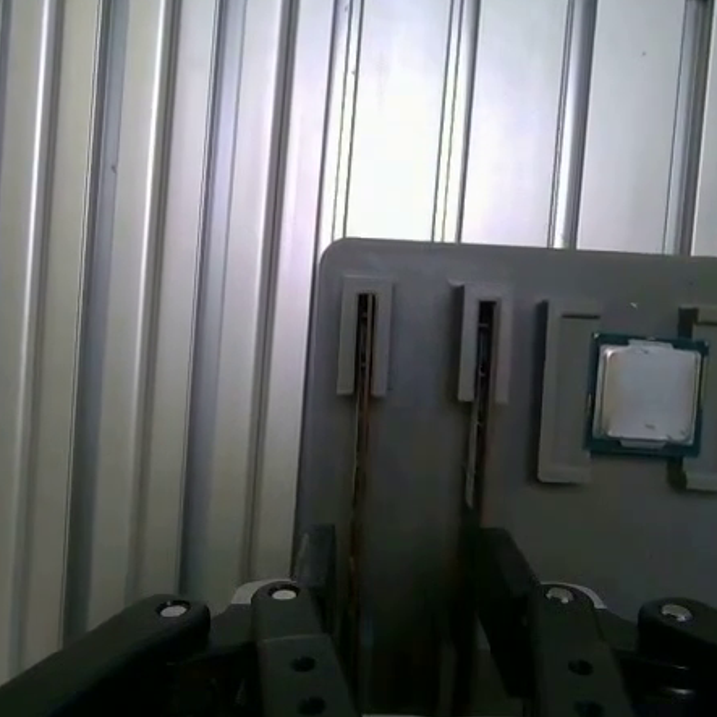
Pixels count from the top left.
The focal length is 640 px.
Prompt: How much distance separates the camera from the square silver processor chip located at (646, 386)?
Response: 0.197 m

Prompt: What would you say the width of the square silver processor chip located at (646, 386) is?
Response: 0.032 m

